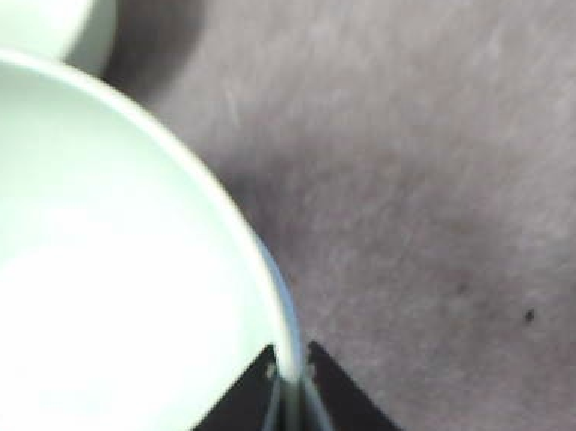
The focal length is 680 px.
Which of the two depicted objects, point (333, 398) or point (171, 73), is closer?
point (333, 398)

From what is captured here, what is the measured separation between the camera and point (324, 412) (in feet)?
0.33

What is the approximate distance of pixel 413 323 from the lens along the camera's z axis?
23.9 centimetres

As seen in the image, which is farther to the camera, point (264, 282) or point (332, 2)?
point (332, 2)

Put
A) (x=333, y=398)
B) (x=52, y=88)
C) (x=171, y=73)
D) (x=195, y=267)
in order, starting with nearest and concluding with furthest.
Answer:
(x=333, y=398) < (x=52, y=88) < (x=195, y=267) < (x=171, y=73)

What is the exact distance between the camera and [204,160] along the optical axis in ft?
0.91

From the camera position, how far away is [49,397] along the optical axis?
0.16 meters

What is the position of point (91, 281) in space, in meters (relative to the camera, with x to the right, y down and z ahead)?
(-0.047, 0.016, 0.164)

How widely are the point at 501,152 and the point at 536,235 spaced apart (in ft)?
0.11

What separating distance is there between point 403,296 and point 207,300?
4.26 inches

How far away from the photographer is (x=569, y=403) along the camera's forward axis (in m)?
0.22

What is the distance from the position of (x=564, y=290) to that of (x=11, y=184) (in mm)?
177

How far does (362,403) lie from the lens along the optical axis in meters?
0.10

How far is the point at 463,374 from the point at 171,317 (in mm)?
116

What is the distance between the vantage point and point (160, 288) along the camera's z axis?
16.0 centimetres

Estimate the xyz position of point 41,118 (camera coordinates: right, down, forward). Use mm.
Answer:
(-51, -20, 142)

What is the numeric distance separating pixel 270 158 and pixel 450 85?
0.08 metres

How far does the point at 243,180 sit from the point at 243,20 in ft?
0.24

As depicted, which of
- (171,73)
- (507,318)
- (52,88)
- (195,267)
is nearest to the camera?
(52,88)

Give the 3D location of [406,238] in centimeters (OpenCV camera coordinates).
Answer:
(4.4, 0.9, 24.9)

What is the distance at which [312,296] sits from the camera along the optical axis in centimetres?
25.0

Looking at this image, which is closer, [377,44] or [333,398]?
[333,398]

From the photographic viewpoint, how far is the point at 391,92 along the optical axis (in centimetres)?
27.0
